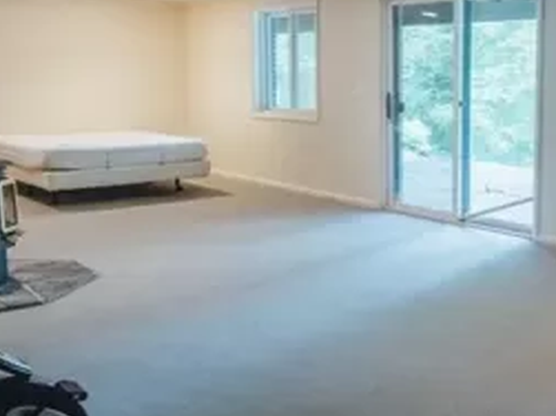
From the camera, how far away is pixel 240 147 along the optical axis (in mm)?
8898

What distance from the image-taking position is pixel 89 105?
9.47 metres

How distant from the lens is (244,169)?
8861mm

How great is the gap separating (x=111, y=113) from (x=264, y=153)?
2.09m

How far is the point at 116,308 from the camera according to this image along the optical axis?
439 cm

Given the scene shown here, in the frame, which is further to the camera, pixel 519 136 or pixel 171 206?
pixel 171 206

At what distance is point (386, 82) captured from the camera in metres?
6.58

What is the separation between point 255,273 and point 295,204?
238 cm

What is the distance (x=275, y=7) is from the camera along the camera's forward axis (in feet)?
26.1

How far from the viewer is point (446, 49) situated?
6.08 metres

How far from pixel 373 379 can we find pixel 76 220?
432 cm

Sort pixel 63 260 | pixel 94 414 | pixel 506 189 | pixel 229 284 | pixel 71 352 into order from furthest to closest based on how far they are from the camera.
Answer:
pixel 506 189 → pixel 63 260 → pixel 229 284 → pixel 71 352 → pixel 94 414

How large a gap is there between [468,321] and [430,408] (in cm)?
100

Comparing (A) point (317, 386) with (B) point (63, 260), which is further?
(B) point (63, 260)

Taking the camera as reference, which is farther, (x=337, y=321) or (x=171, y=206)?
(x=171, y=206)

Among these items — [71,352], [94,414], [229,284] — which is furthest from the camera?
[229,284]

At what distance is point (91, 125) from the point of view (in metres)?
9.51

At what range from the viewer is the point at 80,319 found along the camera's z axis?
13.9 ft

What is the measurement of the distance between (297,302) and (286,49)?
4396 mm

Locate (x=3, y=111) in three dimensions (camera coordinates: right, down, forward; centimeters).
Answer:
(-271, -104, 905)

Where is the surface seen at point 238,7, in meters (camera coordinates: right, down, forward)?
(-0.37, -2.17, 8.62)

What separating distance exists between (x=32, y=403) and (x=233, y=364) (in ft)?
3.37

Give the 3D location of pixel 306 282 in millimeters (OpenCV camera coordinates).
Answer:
(197, 425, 4650)
